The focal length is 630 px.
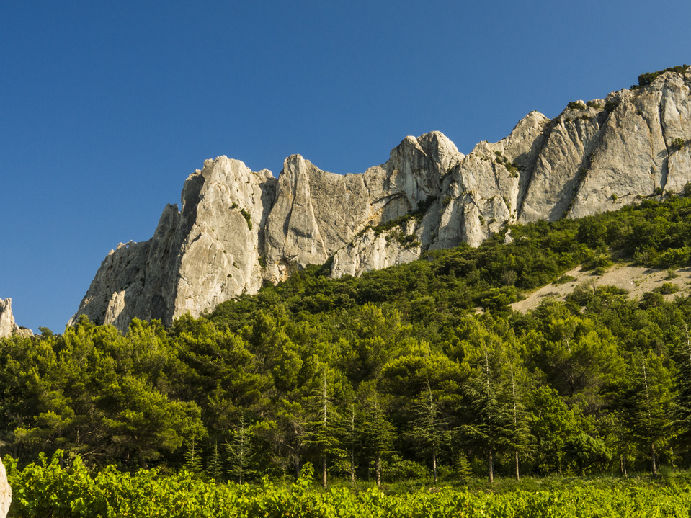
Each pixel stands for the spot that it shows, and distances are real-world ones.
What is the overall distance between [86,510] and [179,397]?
813 inches

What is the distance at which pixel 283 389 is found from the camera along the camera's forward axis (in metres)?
33.1

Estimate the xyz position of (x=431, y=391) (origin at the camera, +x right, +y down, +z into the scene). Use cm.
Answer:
(433, 651, 3040)

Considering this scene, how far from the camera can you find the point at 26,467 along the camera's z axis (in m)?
16.3

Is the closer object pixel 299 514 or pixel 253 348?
pixel 299 514

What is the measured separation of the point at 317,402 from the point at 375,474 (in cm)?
465

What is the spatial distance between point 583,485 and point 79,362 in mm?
23916

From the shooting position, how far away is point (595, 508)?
315 inches

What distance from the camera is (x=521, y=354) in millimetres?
36643

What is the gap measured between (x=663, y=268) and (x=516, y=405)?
156 feet

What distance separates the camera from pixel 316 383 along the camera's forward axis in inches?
1295

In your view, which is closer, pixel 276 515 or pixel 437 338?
pixel 276 515

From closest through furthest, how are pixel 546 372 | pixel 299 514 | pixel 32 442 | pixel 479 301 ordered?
1. pixel 299 514
2. pixel 32 442
3. pixel 546 372
4. pixel 479 301

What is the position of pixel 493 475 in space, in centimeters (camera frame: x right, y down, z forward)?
(684, 1002, 2807)

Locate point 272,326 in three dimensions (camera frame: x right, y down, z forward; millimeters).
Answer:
(-3719, 3723, 35694)

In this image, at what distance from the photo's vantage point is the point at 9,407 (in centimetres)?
3207

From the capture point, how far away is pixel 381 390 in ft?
113

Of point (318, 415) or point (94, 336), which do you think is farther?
point (94, 336)

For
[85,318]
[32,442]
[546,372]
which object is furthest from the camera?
[85,318]

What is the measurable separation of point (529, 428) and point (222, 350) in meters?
15.6

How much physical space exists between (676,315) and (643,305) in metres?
7.68

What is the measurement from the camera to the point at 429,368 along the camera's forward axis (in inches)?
1255

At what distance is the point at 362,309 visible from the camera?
6195cm
